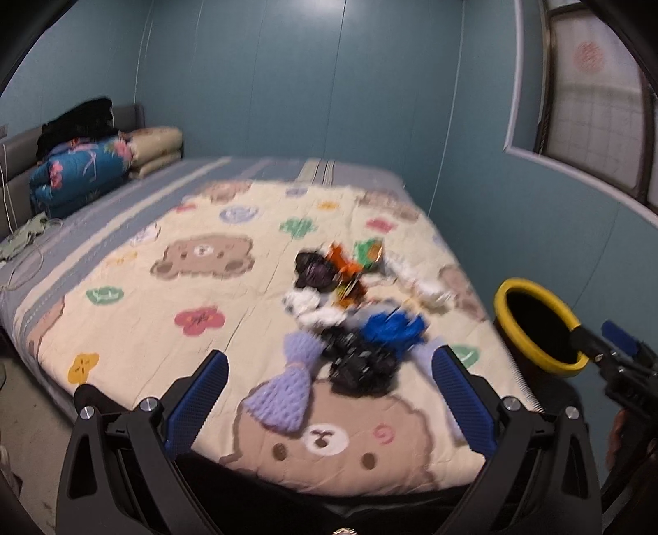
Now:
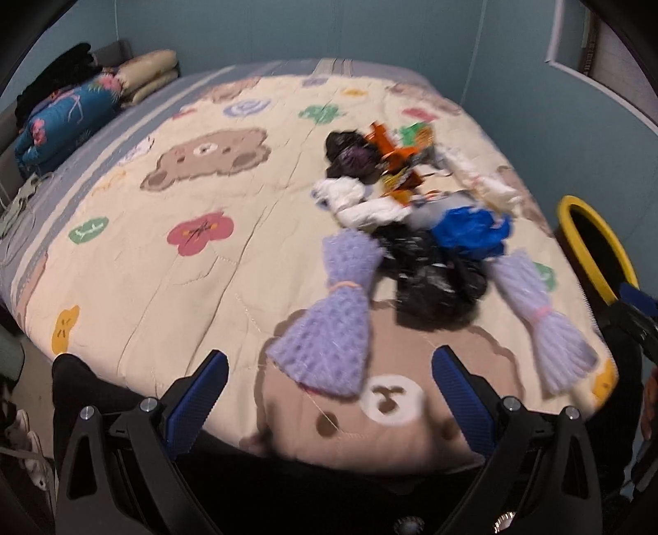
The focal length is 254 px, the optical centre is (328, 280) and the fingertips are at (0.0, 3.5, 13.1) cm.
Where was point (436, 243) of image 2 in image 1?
[363, 339]
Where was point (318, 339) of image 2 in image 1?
[275, 397]
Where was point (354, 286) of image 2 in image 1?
[300, 366]
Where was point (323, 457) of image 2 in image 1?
[275, 474]
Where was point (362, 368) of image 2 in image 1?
[302, 415]
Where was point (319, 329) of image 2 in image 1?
[277, 391]
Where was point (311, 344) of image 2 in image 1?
[271, 400]
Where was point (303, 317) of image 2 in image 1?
[267, 384]
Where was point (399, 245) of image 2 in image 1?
[337, 341]
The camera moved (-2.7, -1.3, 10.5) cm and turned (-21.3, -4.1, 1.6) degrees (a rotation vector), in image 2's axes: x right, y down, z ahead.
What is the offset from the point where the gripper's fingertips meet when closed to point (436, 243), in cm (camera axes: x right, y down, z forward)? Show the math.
In image 1: (363, 339)
Lens distortion: too large to triangulate
Depth ≈ 20.6 cm
Right of the camera ≈ 9.5 cm
Down from the camera ≈ -3.2 cm
From the fingertips = (right, down, depth) − fingertips = (9.5, -3.2, 20.6) − (0.0, 3.5, 13.1) = (9.5, -6.7, 7.5) cm
Would closing now pinch that exact spot? no
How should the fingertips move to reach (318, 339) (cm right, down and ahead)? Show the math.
In image 1: (275, 397)
Lens distortion: too large to triangulate
Depth ≈ 15.7 cm
Right of the camera ≈ -0.7 cm
Down from the camera ≈ 3.8 cm
From the fingertips = (right, down, depth) − fingertips = (-0.7, 3.8, 15.7) − (0.0, 3.5, 13.1) = (-0.7, 0.3, 2.6) cm
Would closing now pinch that exact spot? no
